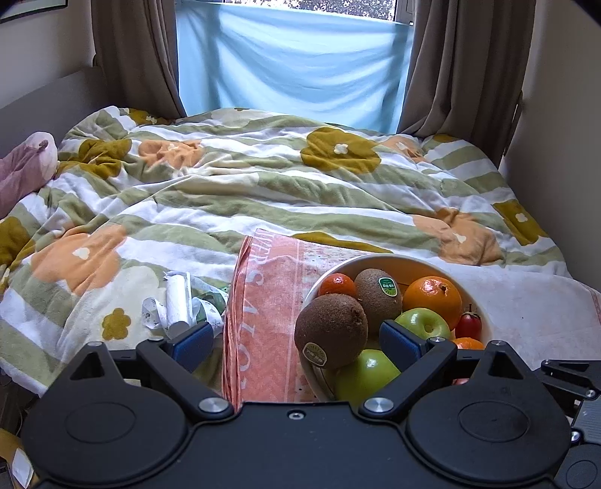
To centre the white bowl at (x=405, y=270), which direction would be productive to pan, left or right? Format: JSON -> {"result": "right"}
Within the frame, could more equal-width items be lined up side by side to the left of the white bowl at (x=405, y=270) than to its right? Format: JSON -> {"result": "yes"}
